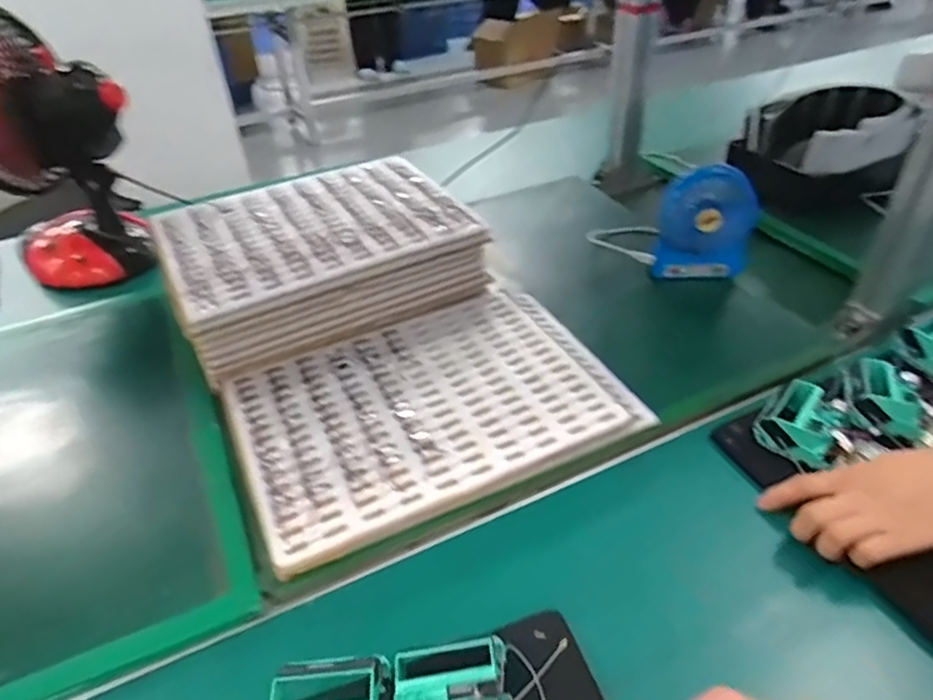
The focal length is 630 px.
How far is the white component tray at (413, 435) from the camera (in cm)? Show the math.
Edge pixels: (267, 555), (639, 399)
Physical size ≈ 39.2 cm
Size in pixels = sqrt((639 - 267)^2 + (555 - 399)^2) = 403 px
Depth = focal length * physical size / size in pixels = 630 * 39.2 / 403 = 61.3 cm
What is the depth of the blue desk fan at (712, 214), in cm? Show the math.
Edge pixels: (706, 165), (706, 278)
Physical size ≈ 13.6 cm
Size in pixels = 278 - 165 = 113 px
Depth = focal length * physical size / size in pixels = 630 * 13.6 / 113 = 75.8 cm
